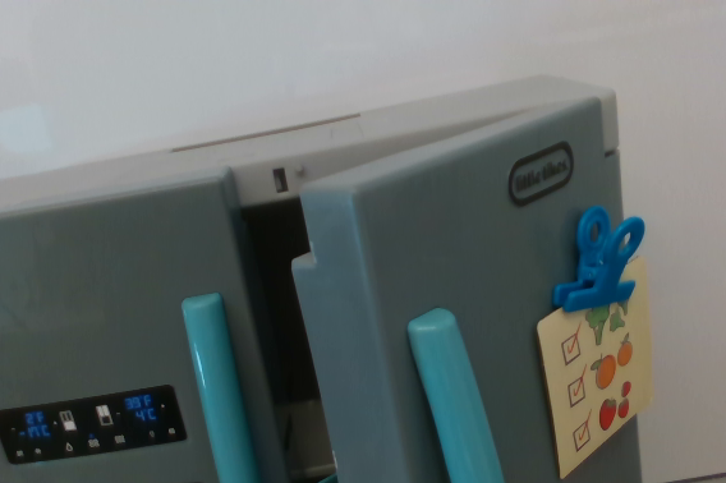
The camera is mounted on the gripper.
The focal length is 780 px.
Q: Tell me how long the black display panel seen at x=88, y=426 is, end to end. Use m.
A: about 0.084 metres
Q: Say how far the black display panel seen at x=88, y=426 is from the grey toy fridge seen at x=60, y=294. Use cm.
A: about 6.3 centimetres
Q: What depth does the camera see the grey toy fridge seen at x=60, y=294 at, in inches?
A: about 13.6 inches
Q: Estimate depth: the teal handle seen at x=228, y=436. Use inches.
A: about 13.6 inches
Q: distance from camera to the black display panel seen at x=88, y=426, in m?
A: about 0.361 metres
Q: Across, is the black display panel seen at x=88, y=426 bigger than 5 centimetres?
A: no
